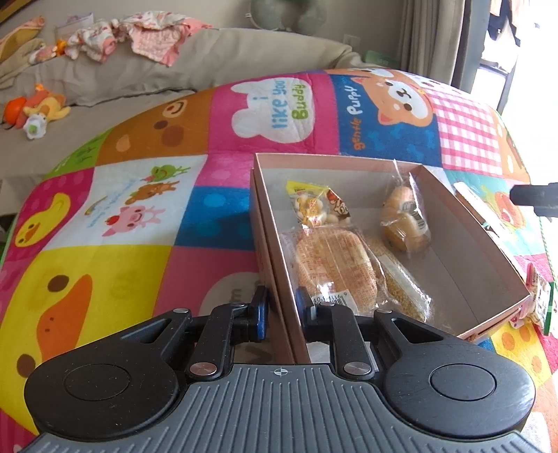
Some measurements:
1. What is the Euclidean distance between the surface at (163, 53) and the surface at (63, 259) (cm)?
Somewhere around 95.6cm.
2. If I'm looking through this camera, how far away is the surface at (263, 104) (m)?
Looks like 0.372m.
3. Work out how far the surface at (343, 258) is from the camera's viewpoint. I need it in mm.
It's about 179mm away.
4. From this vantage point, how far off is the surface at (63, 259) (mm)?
It's 197mm away.
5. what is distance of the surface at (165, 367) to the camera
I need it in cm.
The surface at (165, 367) sits about 5.7cm away.
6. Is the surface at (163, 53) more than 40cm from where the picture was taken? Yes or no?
Yes
